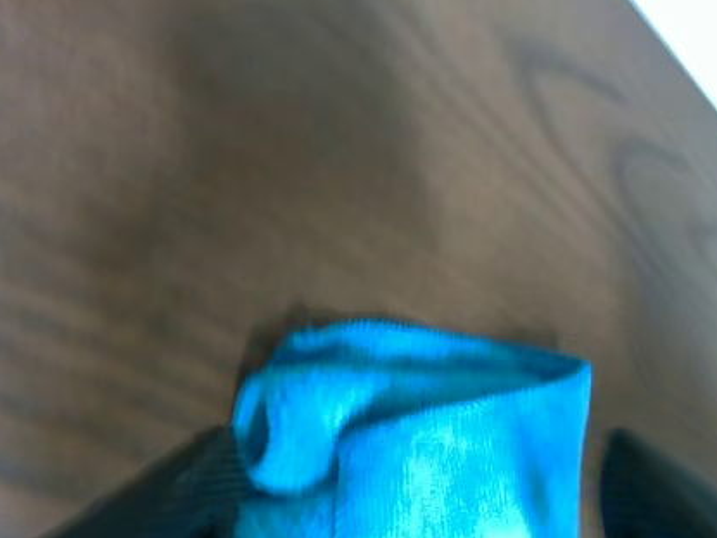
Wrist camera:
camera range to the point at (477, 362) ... 0.232m
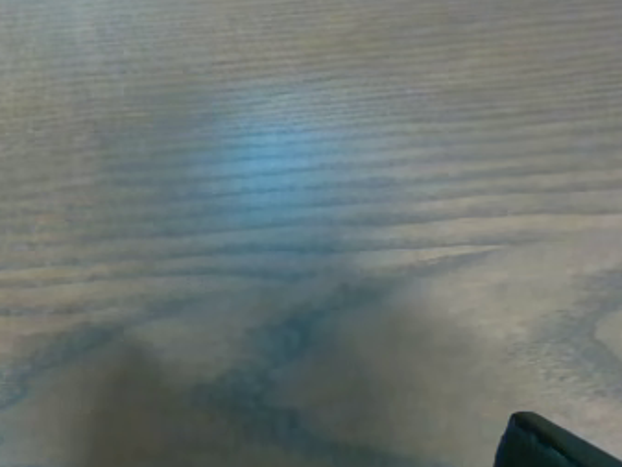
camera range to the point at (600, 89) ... 0.264m
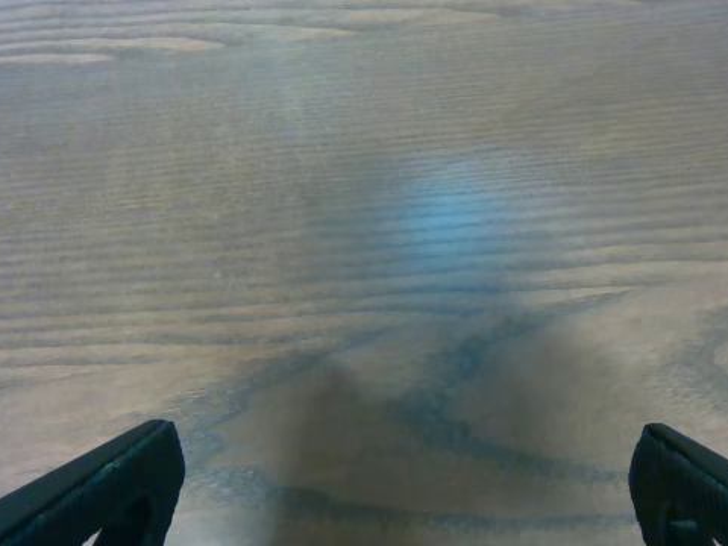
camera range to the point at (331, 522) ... 0.172m
